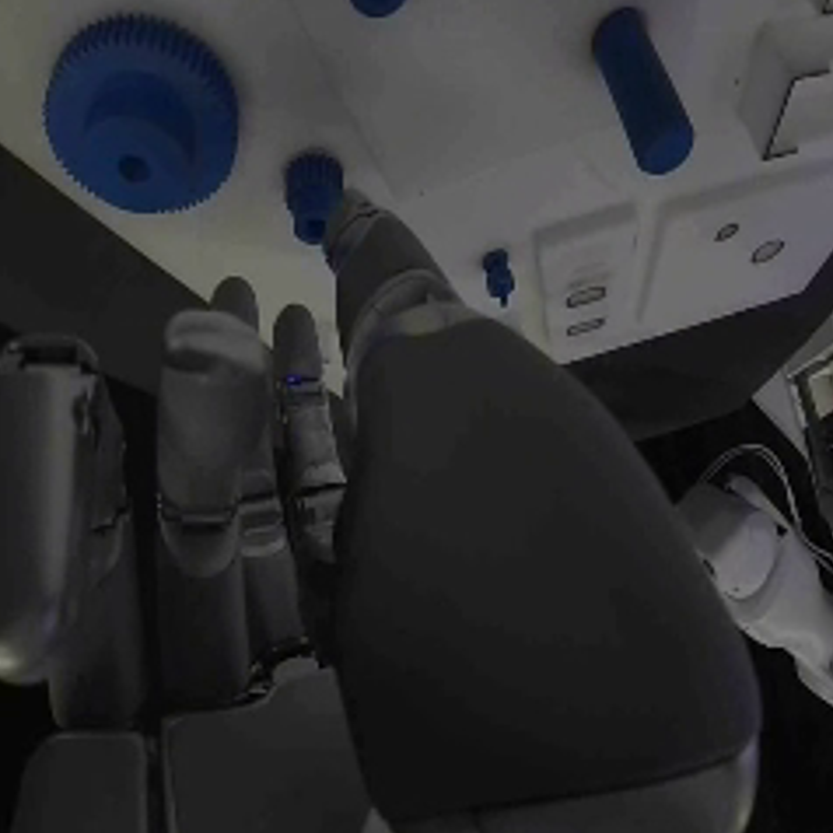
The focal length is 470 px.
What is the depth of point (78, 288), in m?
0.20
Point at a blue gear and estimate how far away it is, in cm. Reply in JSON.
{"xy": [131, 113], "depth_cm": 10.8}
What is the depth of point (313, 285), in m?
0.23
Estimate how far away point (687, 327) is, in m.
0.33
